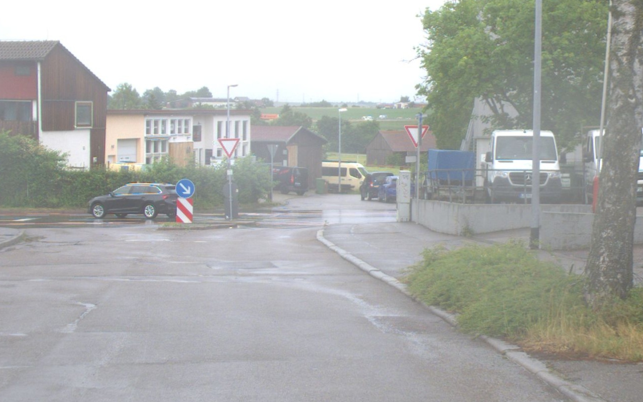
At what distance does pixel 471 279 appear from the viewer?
65.6ft

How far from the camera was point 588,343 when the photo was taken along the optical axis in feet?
48.6

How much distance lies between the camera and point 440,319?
61.8ft

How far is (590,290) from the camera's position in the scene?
52.1 ft

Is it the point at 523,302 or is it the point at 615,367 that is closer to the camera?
the point at 615,367

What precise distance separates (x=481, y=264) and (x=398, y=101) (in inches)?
1432

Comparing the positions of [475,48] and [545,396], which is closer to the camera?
[545,396]

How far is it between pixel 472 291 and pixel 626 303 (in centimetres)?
407

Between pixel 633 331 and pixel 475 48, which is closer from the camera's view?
pixel 633 331

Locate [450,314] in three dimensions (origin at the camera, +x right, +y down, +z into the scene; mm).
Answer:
(1459, 1273, 19447)

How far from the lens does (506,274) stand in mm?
20152

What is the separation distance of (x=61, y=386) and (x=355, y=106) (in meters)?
44.6

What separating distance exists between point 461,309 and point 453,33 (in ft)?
132

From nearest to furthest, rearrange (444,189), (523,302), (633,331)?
1. (633,331)
2. (523,302)
3. (444,189)

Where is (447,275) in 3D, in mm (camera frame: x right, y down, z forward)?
(1578, 917, 21466)

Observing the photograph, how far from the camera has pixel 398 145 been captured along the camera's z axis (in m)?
56.9

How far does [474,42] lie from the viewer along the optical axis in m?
54.5

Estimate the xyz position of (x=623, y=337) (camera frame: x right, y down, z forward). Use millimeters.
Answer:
(2600, 1171, 14760)

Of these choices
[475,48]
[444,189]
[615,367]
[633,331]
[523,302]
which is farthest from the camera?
[475,48]

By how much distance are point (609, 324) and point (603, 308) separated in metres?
0.39

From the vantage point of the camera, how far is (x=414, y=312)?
1989 cm

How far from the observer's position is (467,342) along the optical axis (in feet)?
53.0

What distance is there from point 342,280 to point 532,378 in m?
11.8
